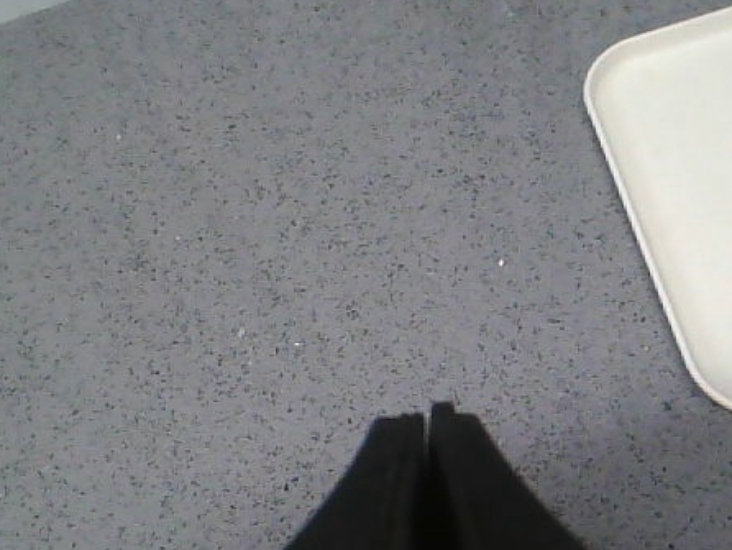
[request] How far away from the viewer does the spot at [373, 266] sit (millimetres)? A rough figure will do. Tell me briefly.
[reply] 432 mm, roughly.
[request] From the camera, how far is the spot at [552, 422] (millimetres)? A rough figure will do. Answer in a sentence.
[reply] I'd say 367 mm.
[request] Work out how far the spot at [544, 296] is from the camera's viewpoint. [millimetres] A rough figure will do. Tell me briefly.
[reply] Maybe 397 mm.
[request] Find which of the spot at [77, 296] and the spot at [156, 526] lies farther from the camera. Answer in a sentence.
[reply] That would be the spot at [77, 296].
[request] How far off is the spot at [731, 91] from whoever took this picture (millimetres)? A rough figure will do. Answer in a sentence.
[reply] It's roughly 416 mm from the lens.
[request] The spot at [68, 514]: less than 270 mm from camera? Reply YES or NO.
[reply] NO
